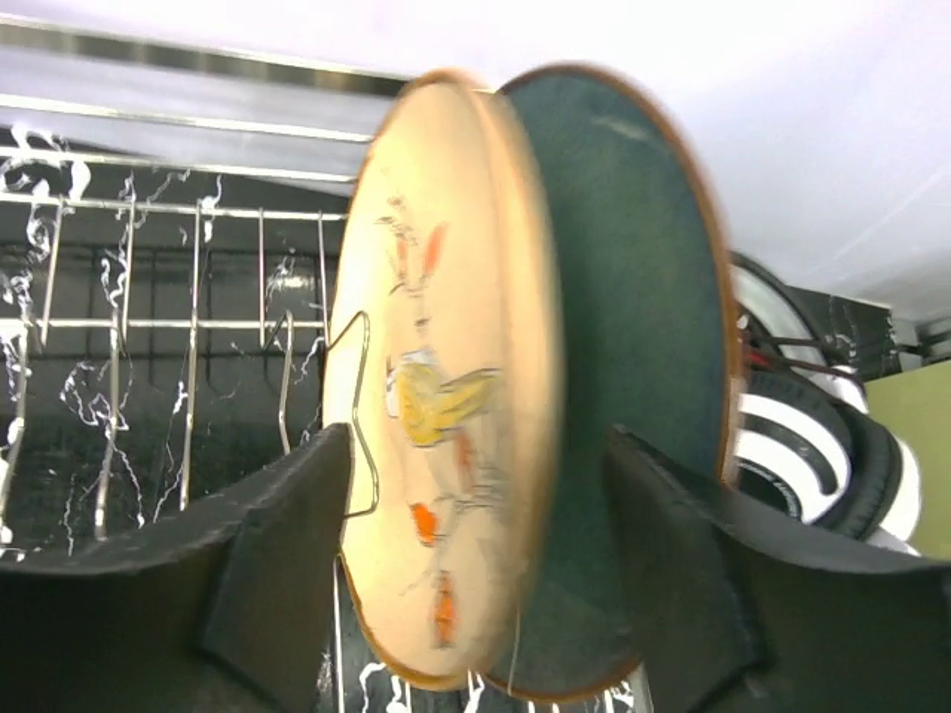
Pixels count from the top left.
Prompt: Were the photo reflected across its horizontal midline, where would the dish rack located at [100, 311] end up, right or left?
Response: Left

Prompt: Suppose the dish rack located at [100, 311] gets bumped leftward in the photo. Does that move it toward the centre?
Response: No

